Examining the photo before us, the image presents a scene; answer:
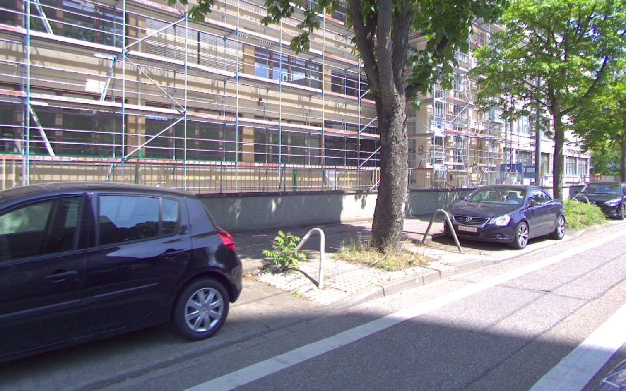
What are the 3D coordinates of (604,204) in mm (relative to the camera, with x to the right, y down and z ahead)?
(11316, 307, 16865)

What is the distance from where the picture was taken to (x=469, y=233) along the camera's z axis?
9846 mm

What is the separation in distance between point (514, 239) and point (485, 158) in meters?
25.0

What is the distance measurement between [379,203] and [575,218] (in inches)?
356

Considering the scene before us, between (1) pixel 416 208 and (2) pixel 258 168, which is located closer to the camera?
(1) pixel 416 208

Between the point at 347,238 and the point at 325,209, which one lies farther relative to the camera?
the point at 325,209

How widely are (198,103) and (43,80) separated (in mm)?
6385

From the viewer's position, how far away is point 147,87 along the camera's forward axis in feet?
55.9

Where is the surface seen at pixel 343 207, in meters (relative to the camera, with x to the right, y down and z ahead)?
(0.91, 0.34, 12.55)

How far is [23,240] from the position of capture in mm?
4159

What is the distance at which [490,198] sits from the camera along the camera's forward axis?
37.8 ft

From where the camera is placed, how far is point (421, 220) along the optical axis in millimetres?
13576

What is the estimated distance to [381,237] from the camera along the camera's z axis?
7.44m

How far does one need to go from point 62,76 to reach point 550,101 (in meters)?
18.6

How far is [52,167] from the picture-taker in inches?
576

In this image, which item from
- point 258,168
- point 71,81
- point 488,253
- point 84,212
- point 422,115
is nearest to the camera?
point 84,212

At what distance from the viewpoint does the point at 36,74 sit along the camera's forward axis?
14.1 metres

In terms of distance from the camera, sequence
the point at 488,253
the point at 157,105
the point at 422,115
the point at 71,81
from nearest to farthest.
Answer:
the point at 488,253
the point at 71,81
the point at 157,105
the point at 422,115

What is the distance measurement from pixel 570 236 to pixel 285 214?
782 cm

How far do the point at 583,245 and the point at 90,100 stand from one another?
1551 centimetres

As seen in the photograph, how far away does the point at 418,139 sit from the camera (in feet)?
88.6

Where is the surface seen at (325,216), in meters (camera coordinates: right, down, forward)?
(0.35, 0.58, 12.04)
